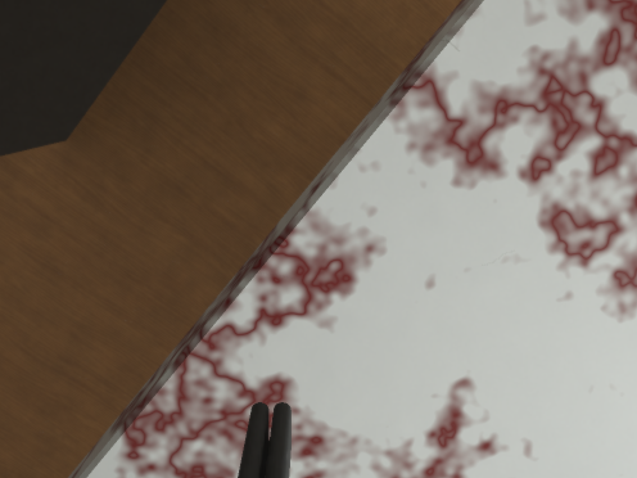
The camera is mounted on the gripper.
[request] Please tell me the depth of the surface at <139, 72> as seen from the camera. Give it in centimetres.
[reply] 100.9 cm
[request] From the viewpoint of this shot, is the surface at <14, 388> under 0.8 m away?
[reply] no
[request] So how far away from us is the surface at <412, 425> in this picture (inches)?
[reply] 7.8 in
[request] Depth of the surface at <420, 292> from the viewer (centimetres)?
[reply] 18.3 cm
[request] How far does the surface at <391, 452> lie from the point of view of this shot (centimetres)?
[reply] 20.1 cm
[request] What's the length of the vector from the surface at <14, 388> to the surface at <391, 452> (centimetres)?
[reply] 124.0 cm
